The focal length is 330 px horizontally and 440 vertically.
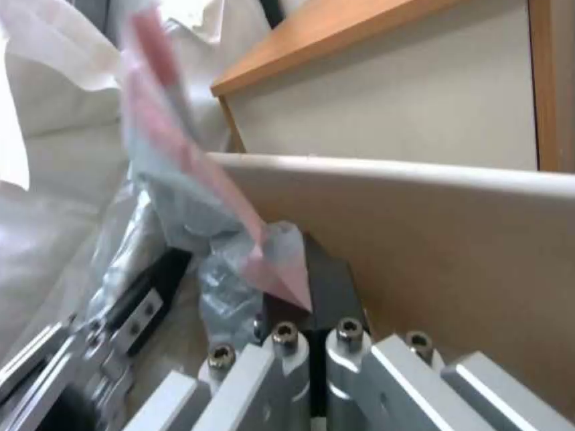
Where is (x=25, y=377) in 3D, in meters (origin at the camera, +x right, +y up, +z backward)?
(-0.126, -0.058, -0.151)

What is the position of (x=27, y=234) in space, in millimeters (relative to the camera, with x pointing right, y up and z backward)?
(-277, -15, -335)

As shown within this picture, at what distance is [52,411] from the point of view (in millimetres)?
134

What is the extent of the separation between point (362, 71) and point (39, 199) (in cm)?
36.2

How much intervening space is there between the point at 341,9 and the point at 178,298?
327mm

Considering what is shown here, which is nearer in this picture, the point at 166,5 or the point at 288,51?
the point at 288,51

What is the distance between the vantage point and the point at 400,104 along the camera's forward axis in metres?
0.34

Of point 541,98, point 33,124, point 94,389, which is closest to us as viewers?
point 94,389

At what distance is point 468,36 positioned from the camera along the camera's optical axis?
277 mm

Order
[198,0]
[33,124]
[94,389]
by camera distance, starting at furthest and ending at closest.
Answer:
[198,0], [33,124], [94,389]

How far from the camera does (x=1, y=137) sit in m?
0.29

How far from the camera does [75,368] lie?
0.471 ft

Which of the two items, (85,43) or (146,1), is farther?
(146,1)

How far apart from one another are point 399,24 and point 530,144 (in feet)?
0.47

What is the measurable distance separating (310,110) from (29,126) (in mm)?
304

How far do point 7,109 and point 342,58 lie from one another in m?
0.32

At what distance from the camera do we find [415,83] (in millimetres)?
321

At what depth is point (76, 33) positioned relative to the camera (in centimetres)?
34.0

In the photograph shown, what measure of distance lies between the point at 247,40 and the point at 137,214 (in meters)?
0.54

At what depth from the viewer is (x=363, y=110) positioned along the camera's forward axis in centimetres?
36.8

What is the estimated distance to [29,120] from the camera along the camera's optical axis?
31.6 centimetres

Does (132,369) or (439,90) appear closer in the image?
(132,369)

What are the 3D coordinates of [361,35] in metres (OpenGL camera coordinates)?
(0.069, 0.126, -0.306)
